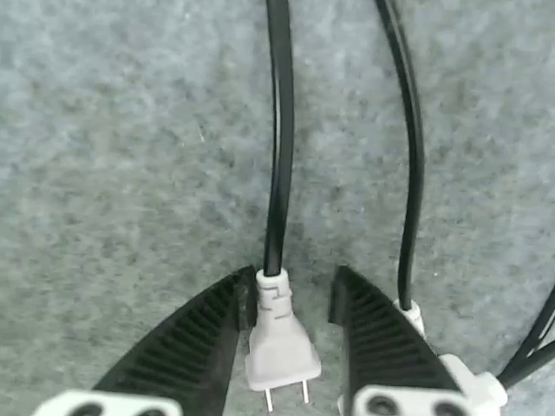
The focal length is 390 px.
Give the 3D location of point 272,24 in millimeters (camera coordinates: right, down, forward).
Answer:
(0, -44, 97)

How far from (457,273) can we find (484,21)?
0.09 m

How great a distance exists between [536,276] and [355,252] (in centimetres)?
8.4

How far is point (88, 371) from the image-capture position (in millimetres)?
126

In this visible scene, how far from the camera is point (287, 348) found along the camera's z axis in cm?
11.8

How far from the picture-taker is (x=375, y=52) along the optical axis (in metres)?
0.11

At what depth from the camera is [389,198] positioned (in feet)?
0.42

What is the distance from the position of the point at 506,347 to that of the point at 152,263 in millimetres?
154

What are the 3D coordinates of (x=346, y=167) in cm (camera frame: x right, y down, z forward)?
(2.2, -1.1, 11.9)

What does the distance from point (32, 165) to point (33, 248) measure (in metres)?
0.02

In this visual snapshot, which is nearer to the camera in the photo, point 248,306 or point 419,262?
point 248,306

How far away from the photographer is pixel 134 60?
3.73 inches

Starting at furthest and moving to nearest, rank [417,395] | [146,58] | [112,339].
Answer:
[112,339] > [146,58] > [417,395]

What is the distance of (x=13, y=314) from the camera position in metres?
0.11

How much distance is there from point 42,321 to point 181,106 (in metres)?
0.08

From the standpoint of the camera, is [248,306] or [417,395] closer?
[417,395]

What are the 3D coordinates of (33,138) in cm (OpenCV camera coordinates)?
(-5.8, -1.6, 9.6)

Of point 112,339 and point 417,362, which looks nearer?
point 417,362

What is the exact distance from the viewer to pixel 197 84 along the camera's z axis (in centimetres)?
10.0

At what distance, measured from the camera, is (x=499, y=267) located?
5.96 inches

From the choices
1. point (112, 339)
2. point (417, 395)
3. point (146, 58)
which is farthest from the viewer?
point (112, 339)

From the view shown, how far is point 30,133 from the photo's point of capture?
3.76 inches

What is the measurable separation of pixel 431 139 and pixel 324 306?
6.6 centimetres
